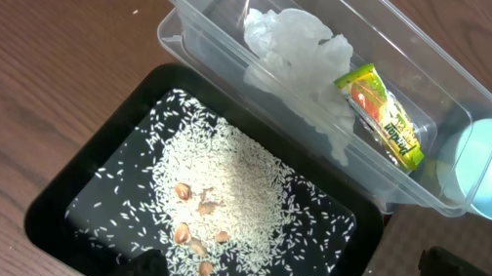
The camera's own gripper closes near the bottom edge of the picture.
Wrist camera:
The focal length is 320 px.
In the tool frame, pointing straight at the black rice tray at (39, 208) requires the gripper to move down.
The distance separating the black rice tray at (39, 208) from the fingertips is 27 cm.
